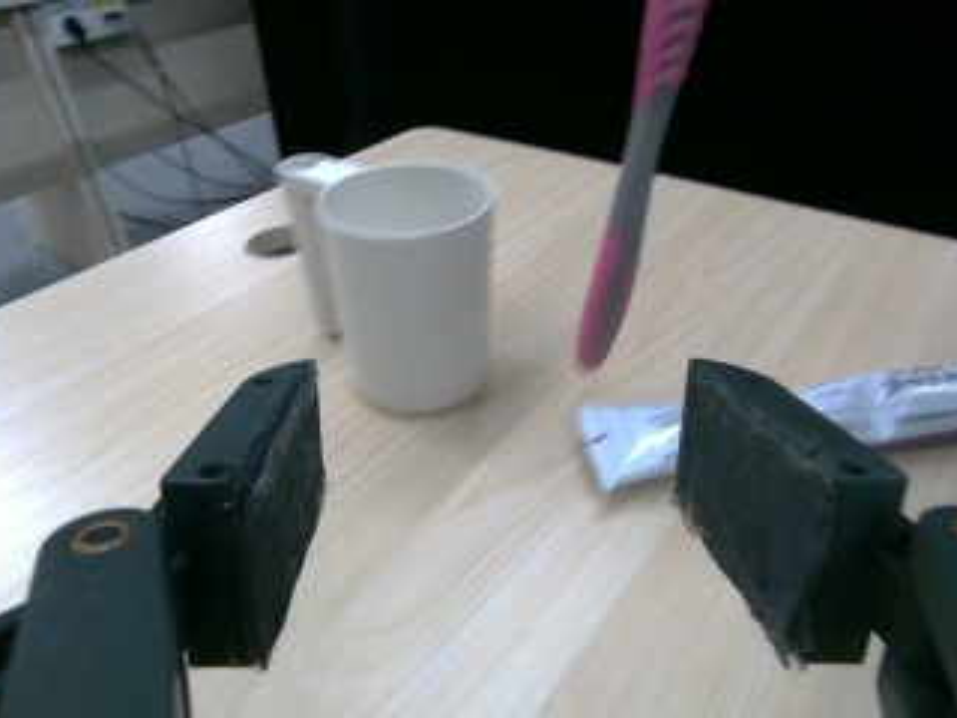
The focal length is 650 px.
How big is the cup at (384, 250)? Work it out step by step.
Real size ≈ 11.1 cm
Endpoints: (379, 404), (387, 165)
Size in pixels = sqrt((387 - 379)^2 + (404 - 165)^2) = 239 px
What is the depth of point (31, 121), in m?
1.38
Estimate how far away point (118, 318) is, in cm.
39.1
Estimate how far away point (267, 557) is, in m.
0.08
